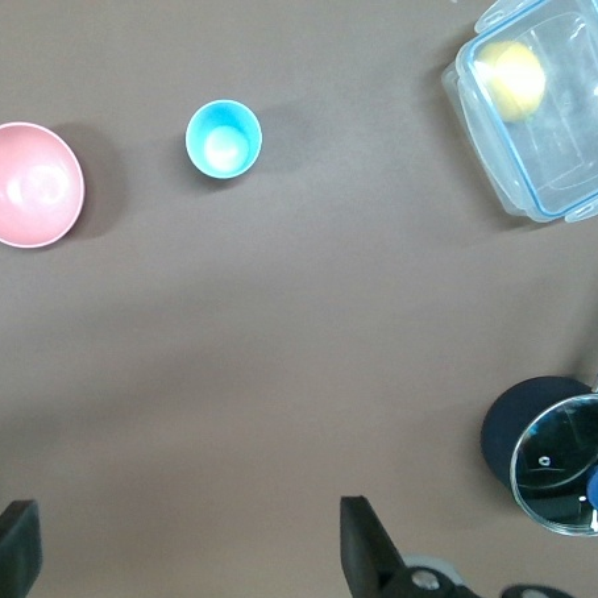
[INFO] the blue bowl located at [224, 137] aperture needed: 8 cm
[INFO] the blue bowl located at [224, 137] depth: 58 cm
